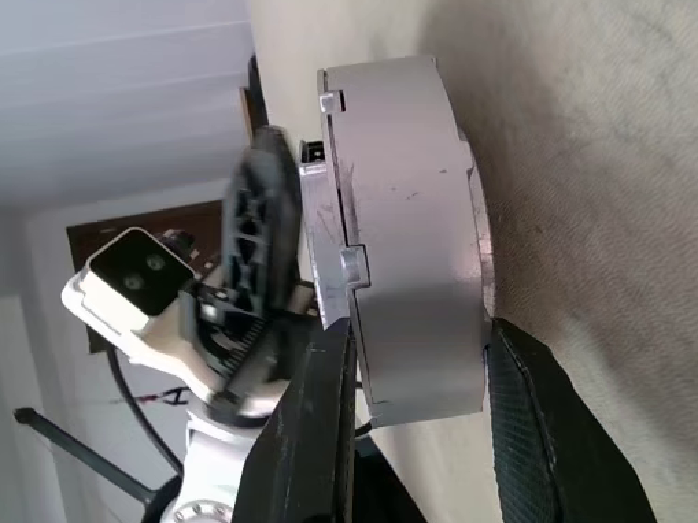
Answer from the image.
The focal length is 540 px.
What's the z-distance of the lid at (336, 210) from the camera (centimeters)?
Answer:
Estimated at 9.5 centimeters.
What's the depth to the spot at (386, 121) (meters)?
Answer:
The depth is 0.098 meters.
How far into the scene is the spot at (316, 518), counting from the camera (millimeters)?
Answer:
The depth is 61 millimeters.
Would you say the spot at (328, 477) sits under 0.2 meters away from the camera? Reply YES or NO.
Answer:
YES.
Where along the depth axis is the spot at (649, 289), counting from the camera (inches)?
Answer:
Approximately 3.5 inches.
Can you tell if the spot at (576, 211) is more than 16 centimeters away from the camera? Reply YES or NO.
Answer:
NO.
